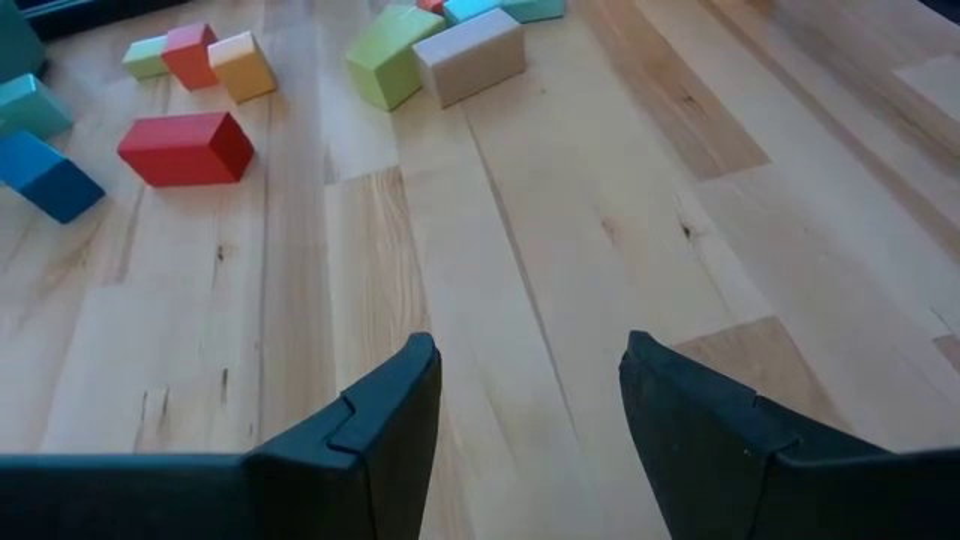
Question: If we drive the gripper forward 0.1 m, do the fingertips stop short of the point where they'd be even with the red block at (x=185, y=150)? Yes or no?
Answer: yes

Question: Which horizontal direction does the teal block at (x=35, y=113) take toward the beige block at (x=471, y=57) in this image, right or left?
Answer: right

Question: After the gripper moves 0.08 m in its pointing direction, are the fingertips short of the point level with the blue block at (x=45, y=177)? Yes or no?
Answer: yes

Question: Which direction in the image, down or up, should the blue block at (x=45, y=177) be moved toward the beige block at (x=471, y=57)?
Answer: up

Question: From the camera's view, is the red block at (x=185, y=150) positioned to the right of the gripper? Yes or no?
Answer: no

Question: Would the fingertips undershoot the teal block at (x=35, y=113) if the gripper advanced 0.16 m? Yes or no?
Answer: yes

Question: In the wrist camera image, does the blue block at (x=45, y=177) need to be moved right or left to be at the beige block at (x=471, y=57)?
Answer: right

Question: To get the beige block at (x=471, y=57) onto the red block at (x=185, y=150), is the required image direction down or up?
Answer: down

